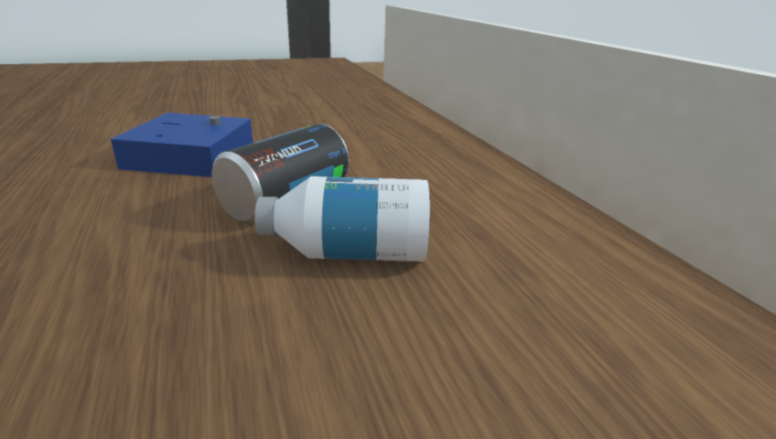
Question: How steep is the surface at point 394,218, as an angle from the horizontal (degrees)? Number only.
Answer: 60

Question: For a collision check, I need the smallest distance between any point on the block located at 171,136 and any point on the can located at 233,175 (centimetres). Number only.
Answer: 7.1

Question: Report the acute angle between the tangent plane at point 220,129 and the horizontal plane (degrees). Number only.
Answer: 2

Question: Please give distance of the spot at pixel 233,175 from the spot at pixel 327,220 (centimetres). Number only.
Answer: 11.3

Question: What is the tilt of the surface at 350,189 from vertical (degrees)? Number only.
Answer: 70

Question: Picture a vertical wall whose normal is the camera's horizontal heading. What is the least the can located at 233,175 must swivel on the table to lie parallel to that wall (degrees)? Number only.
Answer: 55

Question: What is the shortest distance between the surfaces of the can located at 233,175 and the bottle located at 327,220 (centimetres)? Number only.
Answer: 1.5

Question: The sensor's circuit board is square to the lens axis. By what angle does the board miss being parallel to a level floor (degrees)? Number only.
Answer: 62

